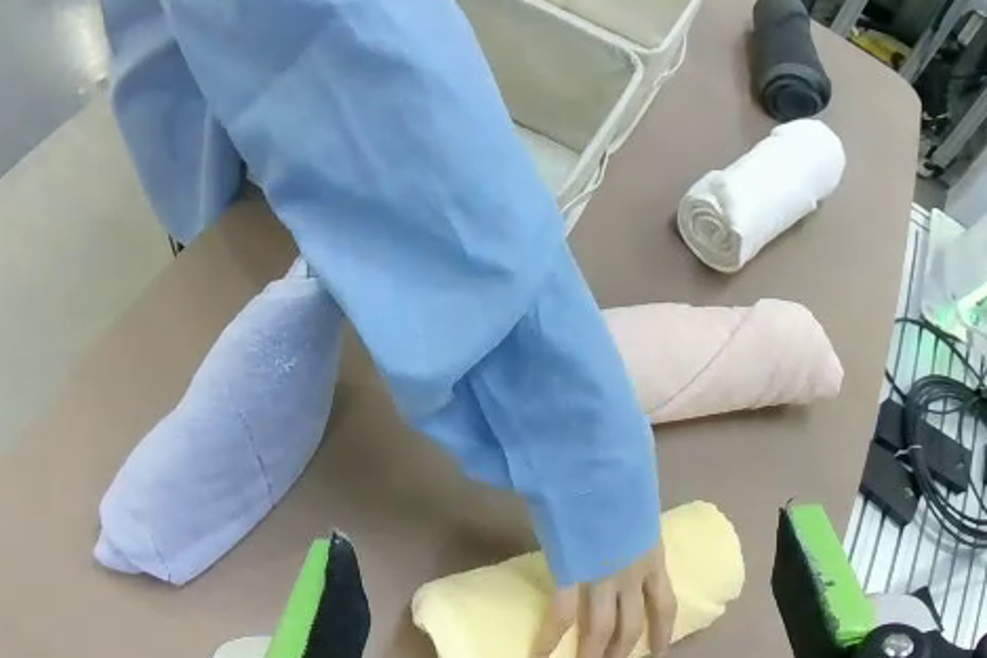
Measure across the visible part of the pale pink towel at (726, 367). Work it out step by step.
Real span ≈ 8.4 cm
Edges: (718, 307), (732, 411)
Span in pixels = √((732 − 718)² + (411 − 307)²) = 105 px
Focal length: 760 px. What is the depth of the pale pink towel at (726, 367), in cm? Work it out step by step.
Distance = focal length × real span / span in pixels = 760 × 8.4 / 105 = 60.8 cm
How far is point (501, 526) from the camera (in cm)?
53.3
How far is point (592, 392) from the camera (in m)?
0.379
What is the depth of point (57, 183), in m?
1.613
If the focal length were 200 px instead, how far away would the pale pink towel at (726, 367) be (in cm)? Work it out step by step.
Distance = focal length × real span / span in pixels = 200 × 8.4 / 105 = 16.0 cm
